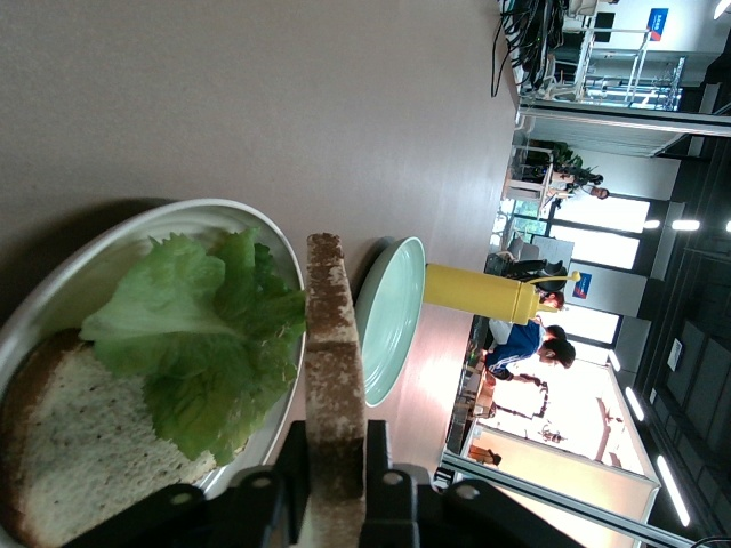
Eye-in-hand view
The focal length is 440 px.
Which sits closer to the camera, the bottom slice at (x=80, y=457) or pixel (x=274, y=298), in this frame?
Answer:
the bottom slice at (x=80, y=457)
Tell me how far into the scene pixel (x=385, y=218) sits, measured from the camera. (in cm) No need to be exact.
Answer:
49 centimeters
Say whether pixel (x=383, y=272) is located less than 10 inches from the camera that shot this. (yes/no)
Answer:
no
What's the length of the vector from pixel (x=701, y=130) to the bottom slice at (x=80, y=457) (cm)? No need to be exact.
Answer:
148 centimeters
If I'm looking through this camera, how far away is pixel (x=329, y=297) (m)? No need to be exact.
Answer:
0.18 meters
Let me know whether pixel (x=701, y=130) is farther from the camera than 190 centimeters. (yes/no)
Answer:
no
